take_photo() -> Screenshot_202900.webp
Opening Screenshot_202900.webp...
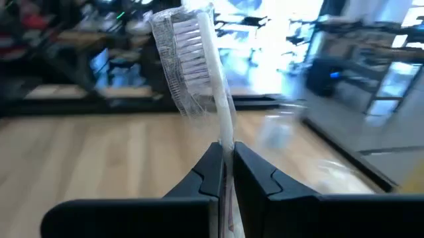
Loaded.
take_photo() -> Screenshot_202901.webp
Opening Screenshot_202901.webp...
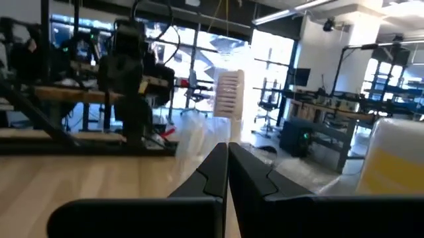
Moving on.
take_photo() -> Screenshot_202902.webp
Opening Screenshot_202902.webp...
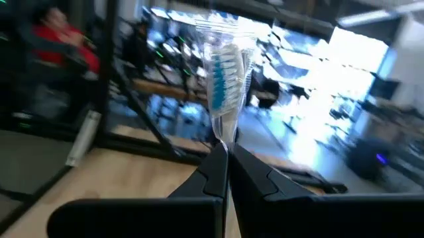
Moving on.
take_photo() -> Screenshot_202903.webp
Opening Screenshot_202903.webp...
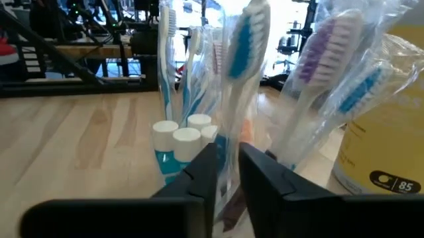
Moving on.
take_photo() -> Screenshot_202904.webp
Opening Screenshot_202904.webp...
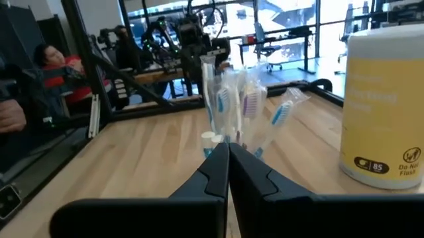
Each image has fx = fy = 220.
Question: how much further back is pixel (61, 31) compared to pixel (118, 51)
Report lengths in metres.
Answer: 1.01

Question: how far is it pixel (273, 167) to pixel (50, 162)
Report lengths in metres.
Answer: 2.65

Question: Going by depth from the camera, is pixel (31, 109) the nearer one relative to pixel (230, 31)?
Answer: yes

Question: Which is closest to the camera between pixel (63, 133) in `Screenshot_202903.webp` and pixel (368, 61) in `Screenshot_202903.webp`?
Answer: pixel (368, 61) in `Screenshot_202903.webp`

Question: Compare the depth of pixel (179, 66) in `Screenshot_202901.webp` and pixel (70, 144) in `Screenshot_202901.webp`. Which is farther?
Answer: pixel (179, 66) in `Screenshot_202901.webp`

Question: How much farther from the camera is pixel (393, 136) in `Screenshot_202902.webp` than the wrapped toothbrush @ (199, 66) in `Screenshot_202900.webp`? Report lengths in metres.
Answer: 2.89

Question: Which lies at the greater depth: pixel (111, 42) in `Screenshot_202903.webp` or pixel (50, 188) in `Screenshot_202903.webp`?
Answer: pixel (111, 42) in `Screenshot_202903.webp`

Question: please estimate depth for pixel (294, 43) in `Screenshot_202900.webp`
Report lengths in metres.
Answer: 3.85

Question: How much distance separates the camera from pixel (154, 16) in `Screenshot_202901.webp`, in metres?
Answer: 3.95

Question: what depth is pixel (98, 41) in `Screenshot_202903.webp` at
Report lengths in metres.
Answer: 1.49

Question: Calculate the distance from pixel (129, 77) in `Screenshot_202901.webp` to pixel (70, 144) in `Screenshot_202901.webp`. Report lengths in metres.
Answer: 0.26

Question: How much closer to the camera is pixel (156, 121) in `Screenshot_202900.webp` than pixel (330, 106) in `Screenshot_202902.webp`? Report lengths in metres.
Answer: 3.57

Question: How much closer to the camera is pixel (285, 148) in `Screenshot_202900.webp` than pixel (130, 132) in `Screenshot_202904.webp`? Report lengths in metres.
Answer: 0.16

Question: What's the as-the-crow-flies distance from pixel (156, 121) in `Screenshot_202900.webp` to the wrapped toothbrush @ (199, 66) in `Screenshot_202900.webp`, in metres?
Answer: 0.43

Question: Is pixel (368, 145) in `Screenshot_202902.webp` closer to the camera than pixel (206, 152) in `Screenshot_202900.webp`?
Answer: no

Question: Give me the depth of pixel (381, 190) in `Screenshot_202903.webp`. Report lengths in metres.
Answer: 0.23

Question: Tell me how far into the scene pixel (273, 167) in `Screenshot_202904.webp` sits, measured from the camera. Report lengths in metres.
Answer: 0.39

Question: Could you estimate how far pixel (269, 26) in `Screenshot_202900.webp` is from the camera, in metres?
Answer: 3.92

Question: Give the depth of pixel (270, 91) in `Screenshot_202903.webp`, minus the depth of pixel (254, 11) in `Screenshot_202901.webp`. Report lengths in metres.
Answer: -3.76

